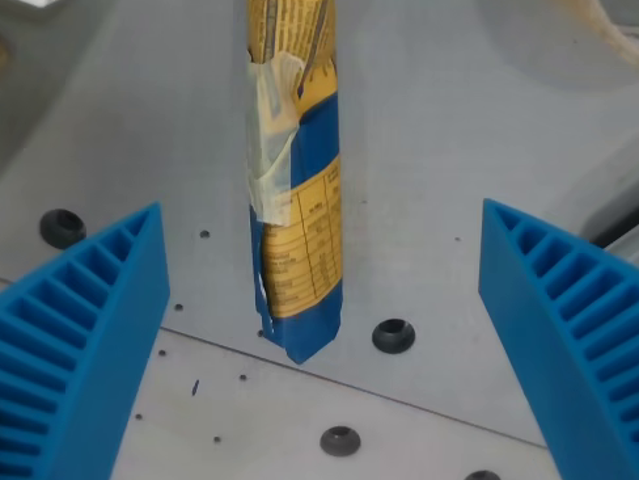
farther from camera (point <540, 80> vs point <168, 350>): point <168, 350>
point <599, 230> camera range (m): 0.31
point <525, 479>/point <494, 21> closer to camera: point <494, 21>
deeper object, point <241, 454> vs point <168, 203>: point <241, 454>
